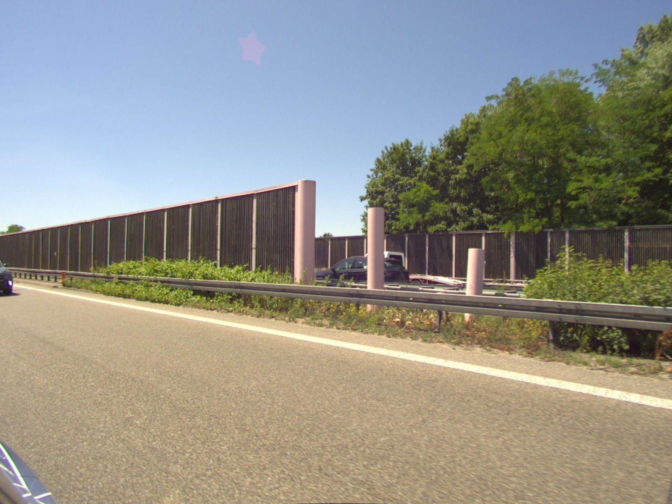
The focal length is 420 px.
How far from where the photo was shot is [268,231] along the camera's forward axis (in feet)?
42.3

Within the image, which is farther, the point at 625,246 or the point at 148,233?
the point at 625,246

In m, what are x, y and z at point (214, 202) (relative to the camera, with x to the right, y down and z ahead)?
(-4.32, -1.70, 14.93)

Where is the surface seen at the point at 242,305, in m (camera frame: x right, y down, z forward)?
(-2.57, 1.43, 11.53)

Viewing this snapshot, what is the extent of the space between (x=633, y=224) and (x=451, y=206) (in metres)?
11.1

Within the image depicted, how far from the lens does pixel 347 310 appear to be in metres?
9.95

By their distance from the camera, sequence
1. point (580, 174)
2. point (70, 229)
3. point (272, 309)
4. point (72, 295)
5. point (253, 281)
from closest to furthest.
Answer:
1. point (272, 309)
2. point (253, 281)
3. point (72, 295)
4. point (70, 229)
5. point (580, 174)

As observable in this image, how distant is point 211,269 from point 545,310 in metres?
9.56

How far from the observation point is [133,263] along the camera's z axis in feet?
54.4

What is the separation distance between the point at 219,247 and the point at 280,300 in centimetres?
524

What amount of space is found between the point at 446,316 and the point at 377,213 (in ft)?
9.29

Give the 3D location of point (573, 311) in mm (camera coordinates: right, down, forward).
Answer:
(3397, 820, 5963)

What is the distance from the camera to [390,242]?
32.7 m

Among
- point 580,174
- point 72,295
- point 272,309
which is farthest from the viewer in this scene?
point 580,174

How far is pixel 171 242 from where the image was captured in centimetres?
1701

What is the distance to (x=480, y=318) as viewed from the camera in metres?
7.82

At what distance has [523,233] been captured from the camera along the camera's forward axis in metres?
26.3

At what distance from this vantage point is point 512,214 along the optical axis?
2830cm

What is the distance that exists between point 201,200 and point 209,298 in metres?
4.26

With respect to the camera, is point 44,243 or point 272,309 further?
point 44,243

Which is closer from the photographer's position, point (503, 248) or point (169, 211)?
point (169, 211)

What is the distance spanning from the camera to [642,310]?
215 inches

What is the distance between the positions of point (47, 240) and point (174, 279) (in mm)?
20975
